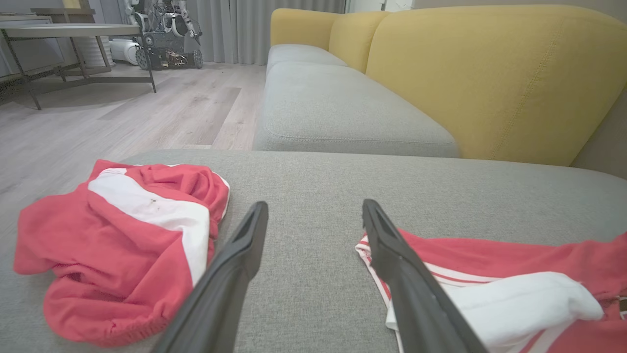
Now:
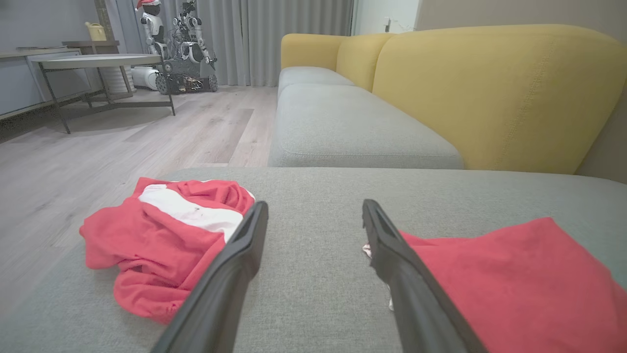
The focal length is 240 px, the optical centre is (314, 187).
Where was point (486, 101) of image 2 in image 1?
[486, 85]
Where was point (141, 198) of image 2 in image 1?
[90, 185]
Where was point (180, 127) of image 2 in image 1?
[161, 105]
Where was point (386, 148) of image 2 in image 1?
[380, 133]
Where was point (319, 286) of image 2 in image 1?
[300, 297]
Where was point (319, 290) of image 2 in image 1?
[301, 302]
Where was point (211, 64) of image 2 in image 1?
[196, 38]
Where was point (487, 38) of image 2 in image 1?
[491, 17]
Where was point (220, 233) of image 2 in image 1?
[179, 232]
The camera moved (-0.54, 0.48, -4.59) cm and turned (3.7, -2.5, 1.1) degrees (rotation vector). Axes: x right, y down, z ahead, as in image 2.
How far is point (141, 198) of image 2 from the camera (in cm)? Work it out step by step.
Match in image 1: (90, 185)
Lens distortion: too large to triangulate
Depth by eye ≈ 29.3 cm
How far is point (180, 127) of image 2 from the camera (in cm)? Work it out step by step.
Match in image 1: (161, 105)
Lens distortion: small
Without the rotation = (161, 105) rotated by (-3.7, 2.5, -1.1) degrees = (177, 127)
Parallax in x = 177 - 180 = -3 px, too small to triangulate
Depth by eye ≈ 177.5 cm
